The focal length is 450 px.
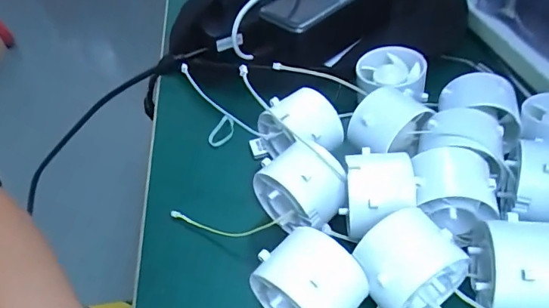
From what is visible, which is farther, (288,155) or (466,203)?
(288,155)

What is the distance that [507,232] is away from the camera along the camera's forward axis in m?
0.22

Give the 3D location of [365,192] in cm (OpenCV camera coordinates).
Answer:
(5.0, 2.1, 24.8)

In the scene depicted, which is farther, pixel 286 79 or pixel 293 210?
pixel 286 79

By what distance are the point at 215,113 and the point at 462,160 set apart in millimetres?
190

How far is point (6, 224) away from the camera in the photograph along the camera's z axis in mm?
294

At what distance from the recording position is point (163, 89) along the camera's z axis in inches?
15.70

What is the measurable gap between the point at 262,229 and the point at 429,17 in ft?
1.10

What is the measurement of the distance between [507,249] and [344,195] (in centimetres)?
8.7

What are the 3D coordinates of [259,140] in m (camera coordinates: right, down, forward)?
(-0.011, -0.010, 0.329)

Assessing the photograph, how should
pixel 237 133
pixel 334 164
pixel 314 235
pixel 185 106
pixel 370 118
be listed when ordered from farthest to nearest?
pixel 185 106
pixel 237 133
pixel 370 118
pixel 334 164
pixel 314 235

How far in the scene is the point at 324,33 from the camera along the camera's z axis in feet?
1.29

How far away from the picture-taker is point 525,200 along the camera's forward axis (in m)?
0.24

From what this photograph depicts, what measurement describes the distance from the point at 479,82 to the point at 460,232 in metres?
0.10

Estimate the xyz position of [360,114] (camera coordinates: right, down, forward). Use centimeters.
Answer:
(5.6, -2.6, 29.1)

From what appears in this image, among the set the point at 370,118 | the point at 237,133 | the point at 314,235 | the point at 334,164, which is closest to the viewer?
the point at 314,235

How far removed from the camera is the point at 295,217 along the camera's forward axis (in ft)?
0.86

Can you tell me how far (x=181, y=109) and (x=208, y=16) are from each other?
9.0 cm

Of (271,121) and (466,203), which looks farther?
(271,121)

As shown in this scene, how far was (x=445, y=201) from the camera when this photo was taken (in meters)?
0.24

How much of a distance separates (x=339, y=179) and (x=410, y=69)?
12.6cm

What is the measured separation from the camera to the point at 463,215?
245 millimetres

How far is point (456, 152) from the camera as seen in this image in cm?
25.8
